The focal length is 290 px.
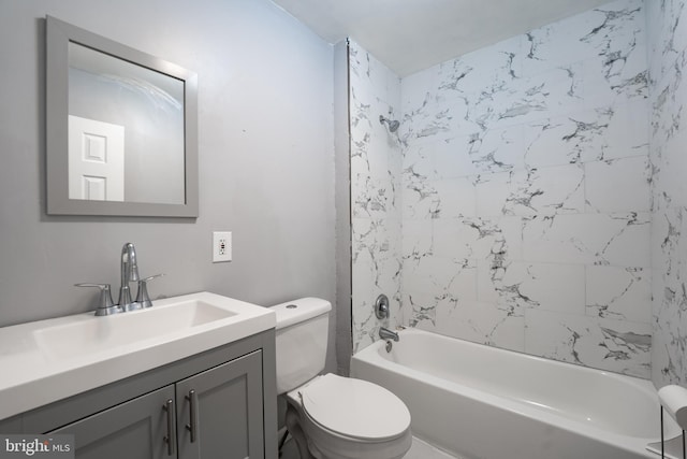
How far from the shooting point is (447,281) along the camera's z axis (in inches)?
84.0

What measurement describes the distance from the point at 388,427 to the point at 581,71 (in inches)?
84.1

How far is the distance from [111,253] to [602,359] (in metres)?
2.46

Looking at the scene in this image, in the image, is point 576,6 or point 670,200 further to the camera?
point 576,6

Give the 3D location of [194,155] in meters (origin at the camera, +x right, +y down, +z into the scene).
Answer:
(-0.64, -0.32, 1.23)

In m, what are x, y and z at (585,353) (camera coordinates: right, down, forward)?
(1.40, 0.71, 1.66)

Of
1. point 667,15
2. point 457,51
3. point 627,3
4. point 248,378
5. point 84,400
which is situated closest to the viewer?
point 84,400

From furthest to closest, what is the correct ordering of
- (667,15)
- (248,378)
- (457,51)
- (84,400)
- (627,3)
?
(457,51) → (627,3) → (667,15) → (248,378) → (84,400)

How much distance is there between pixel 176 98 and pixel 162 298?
0.83 metres

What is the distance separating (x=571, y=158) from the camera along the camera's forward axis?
169 centimetres

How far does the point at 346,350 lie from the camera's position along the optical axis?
1880 mm

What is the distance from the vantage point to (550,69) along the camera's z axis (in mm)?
1749

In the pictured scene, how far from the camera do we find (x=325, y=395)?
4.31 feet

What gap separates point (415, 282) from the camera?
7.47ft

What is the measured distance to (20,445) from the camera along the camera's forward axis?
0.55 metres

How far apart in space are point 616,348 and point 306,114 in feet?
7.23

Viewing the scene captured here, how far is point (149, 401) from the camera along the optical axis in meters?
0.71

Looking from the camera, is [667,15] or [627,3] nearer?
[667,15]

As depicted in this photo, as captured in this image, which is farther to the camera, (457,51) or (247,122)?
(457,51)

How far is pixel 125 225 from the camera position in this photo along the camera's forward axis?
3.51ft

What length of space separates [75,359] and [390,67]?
2.39 metres

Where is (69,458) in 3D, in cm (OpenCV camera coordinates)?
(-57, 48, 60)

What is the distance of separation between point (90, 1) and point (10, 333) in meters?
1.10
